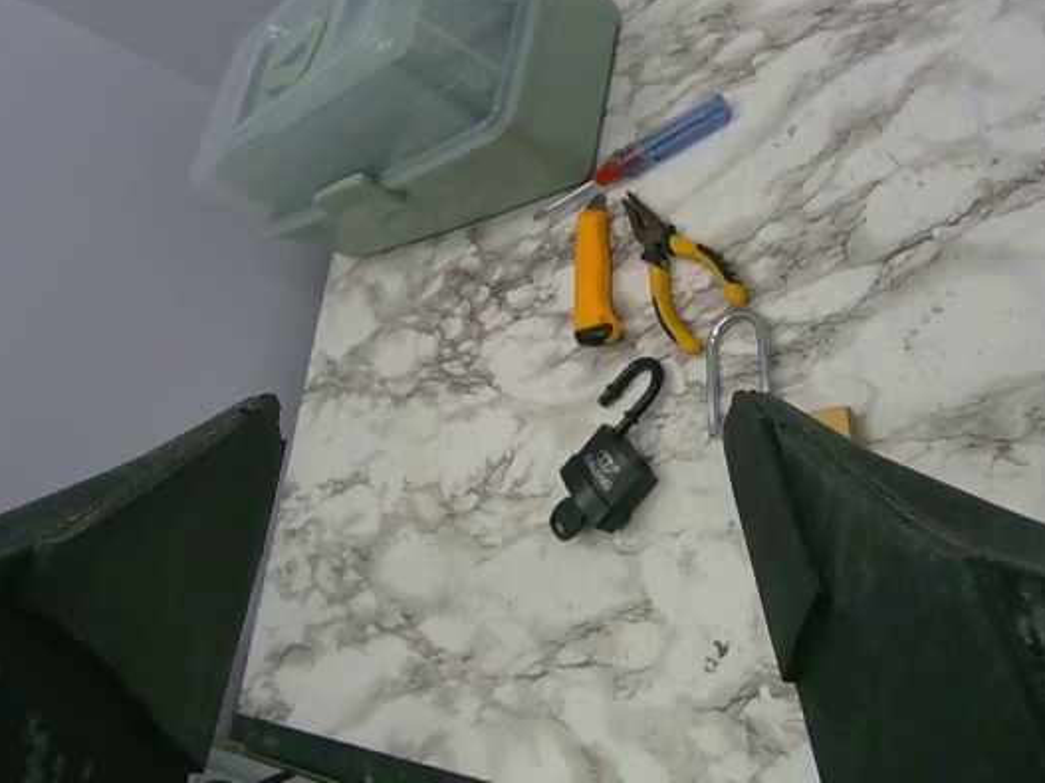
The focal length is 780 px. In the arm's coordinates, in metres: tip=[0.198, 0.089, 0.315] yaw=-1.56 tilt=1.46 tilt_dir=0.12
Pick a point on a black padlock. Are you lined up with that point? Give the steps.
Black padlock: at (605, 476)
Spot straight below the gripper: (1038, 611)
Gap right in the picture ≈ -0.214 m
Gap up in the picture ≈ 0.110 m
Picture right, in the arm's axes = (cos(yaw), sin(yaw)) = (cos(-1.56), sin(-1.56)) = (0.011, -1.000)
Picture up, in the arm's axes = (-sin(yaw), cos(yaw)) = (1.000, 0.011)
Move = gap right · picture right + gap up · picture up = -0.214 · (0.011, -1.000) + 0.110 · (1.000, 0.011) = (0.108, 0.215) m
Target = tip + move = (0.198, 0.089) + (0.108, 0.215) = (0.306, 0.304) m
Length of the move = √(0.108² + 0.215²) = 0.241 m
Lined up (within 0.02 m)? 0.241 ≥ 0.02, so no
